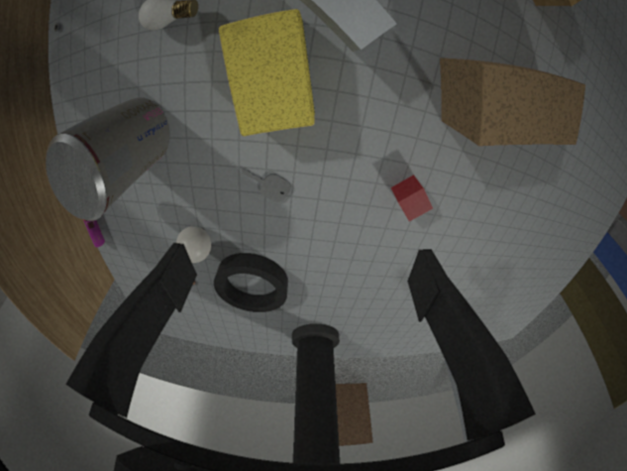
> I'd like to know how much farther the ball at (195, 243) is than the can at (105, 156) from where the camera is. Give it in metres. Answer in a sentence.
My estimate is 0.132m.
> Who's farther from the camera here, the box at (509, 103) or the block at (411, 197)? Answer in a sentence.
The block is further away.
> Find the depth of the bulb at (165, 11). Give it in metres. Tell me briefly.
Around 0.111m.
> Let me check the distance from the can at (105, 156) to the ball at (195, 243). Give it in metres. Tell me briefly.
Approximately 0.146m.
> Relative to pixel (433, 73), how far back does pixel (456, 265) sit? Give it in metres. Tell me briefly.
Roughly 0.159m farther from the camera.
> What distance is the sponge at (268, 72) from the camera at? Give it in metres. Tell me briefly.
Approximately 0.143m.
